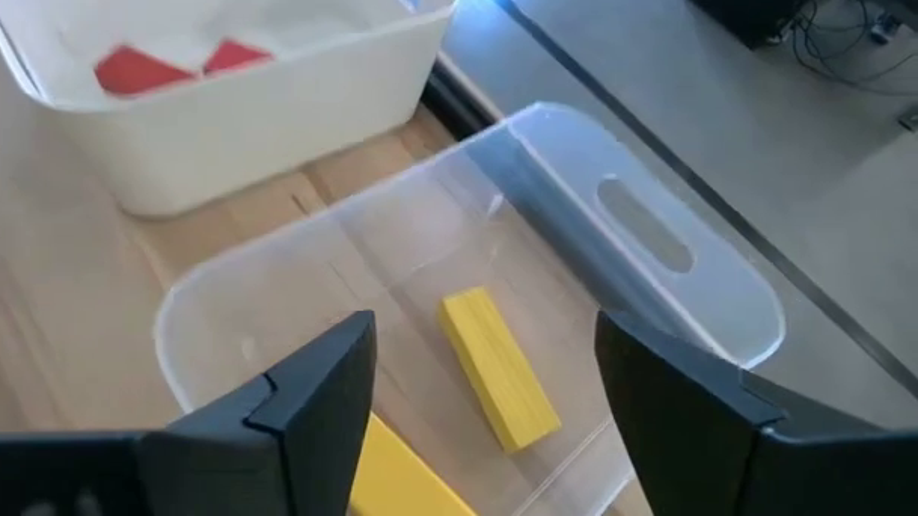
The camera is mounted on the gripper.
hey which is nearer the gripper tips, the red block at (131, 73) or the yellow bar at (523, 420)?
Answer:
yellow bar
